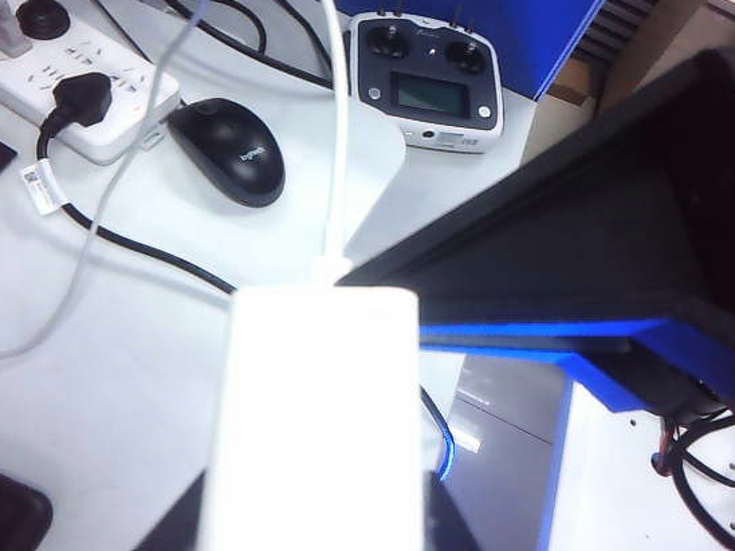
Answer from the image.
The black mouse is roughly 0.059 meters across.
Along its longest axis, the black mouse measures 0.101 meters.
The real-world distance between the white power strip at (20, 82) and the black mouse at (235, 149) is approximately 0.166 meters.
